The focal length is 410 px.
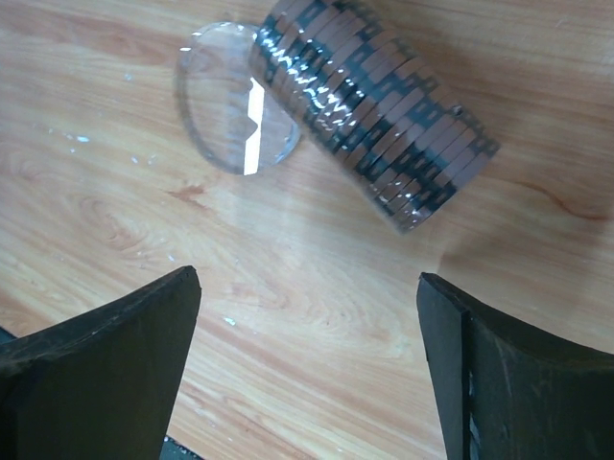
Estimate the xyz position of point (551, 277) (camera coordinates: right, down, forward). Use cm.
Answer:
(8.2, 1.6, 13.5)

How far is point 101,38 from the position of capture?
0.191 metres

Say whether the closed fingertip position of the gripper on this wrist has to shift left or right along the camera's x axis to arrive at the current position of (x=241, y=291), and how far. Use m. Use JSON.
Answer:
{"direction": "left", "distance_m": 0.033}

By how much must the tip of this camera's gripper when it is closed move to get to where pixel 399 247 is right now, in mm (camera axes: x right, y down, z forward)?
(36, -10, 9)

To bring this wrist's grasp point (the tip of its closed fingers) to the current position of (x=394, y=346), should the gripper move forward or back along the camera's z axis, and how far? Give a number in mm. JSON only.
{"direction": "forward", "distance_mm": 27}

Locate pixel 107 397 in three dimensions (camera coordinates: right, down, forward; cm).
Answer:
(-4.2, 3.6, 8.9)

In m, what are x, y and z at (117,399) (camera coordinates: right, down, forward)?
(-0.042, 0.038, 0.093)

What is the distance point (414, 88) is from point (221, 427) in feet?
0.808

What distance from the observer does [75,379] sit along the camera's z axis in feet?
0.256

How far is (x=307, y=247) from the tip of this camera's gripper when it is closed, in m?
0.031

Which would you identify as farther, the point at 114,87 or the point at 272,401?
the point at 272,401

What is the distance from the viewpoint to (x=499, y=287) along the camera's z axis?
14.5cm

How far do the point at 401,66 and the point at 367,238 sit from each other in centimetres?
7.4

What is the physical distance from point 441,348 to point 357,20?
9.1 centimetres

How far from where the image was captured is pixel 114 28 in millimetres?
184

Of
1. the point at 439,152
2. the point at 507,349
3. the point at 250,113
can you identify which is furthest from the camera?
the point at 250,113

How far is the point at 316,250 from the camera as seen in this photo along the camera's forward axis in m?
0.178

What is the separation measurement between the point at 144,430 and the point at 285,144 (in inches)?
4.26

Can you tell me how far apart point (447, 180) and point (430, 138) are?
0.038ft

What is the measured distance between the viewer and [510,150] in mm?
126

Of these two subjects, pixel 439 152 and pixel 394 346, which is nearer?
pixel 439 152

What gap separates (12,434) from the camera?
0.064 metres

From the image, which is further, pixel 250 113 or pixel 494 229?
pixel 250 113

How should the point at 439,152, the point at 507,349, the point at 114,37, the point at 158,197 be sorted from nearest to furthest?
the point at 507,349
the point at 439,152
the point at 114,37
the point at 158,197

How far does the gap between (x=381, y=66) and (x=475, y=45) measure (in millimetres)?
39

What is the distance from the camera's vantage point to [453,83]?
5.01 inches

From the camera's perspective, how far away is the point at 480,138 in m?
0.104
